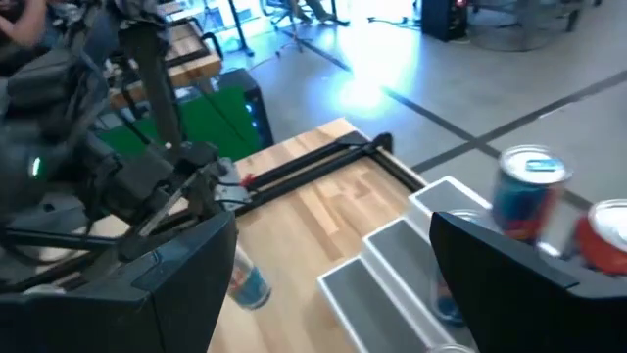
Operator: Does the end effector have to travel left to line up with the can seen at (534, 175)?
Robot: no
Operator: How far ahead, along the approach direction, is the can seen at (534, 175) from the gripper fingers? Use mm.
Robot: about 157 millimeters
